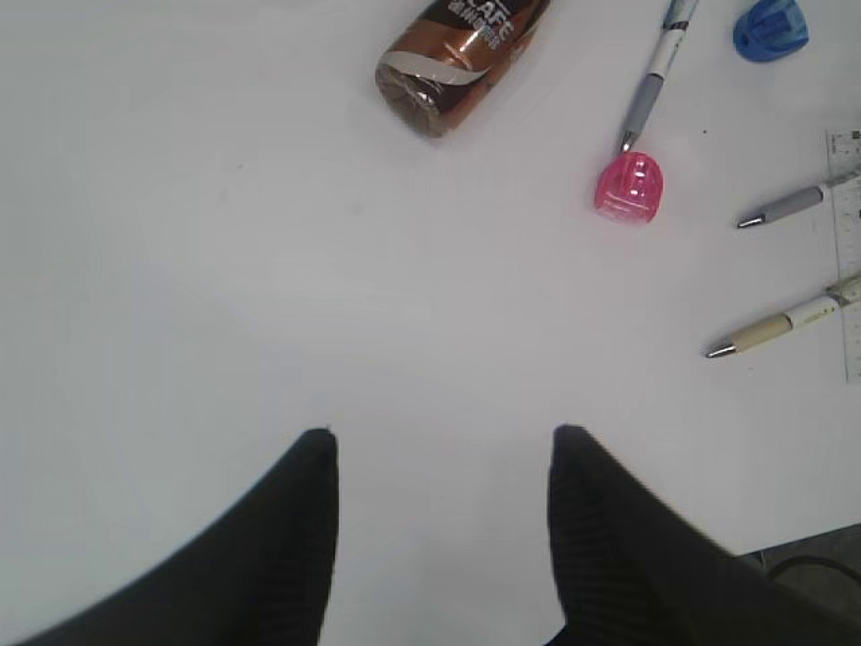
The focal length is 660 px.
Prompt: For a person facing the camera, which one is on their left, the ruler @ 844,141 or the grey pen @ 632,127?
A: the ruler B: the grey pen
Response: A

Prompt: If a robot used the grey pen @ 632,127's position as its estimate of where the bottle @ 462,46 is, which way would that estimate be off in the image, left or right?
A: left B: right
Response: B

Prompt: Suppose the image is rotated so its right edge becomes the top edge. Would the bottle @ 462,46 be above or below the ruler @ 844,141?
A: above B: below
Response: B

